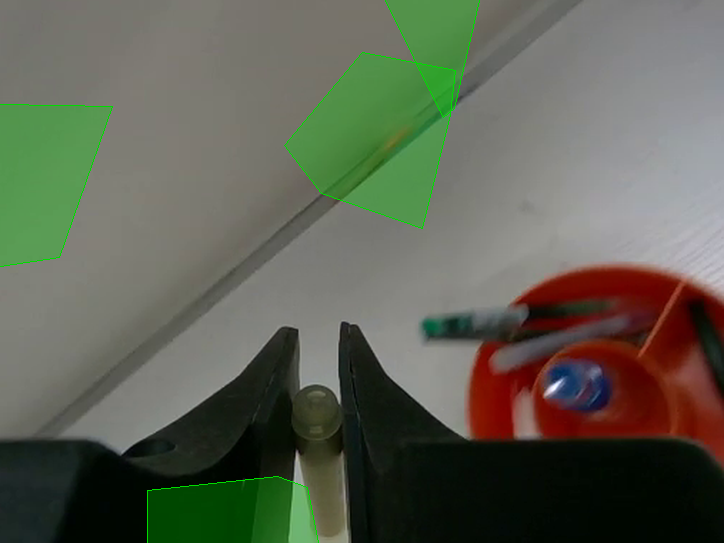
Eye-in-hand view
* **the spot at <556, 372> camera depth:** 0.278 metres
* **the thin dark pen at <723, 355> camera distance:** 0.273 metres
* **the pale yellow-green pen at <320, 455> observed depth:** 0.132 metres
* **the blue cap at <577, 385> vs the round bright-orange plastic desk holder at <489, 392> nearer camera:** the blue cap
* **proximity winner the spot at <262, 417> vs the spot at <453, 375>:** the spot at <262, 417>
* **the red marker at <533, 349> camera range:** 0.308 metres
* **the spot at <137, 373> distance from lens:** 0.645 metres
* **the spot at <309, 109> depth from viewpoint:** 0.465 metres
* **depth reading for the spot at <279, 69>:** 0.420 metres
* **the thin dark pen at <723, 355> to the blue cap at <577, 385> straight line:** 0.072 metres
